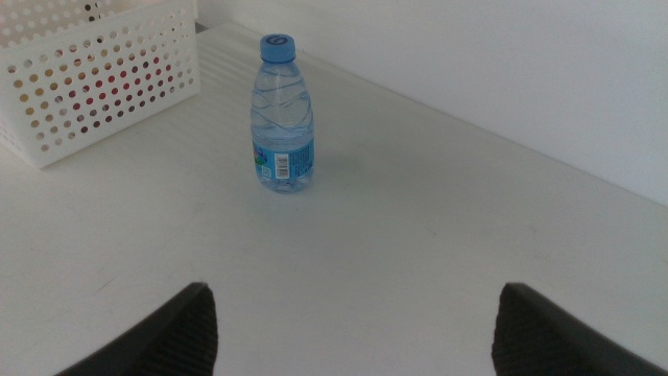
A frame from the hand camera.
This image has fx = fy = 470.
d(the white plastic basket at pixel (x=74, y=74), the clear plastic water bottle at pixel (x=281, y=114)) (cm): 23.1
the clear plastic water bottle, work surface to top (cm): 17.2
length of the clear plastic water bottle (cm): 16.6
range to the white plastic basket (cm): 49.9
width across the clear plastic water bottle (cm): 6.1
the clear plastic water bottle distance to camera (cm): 45.6
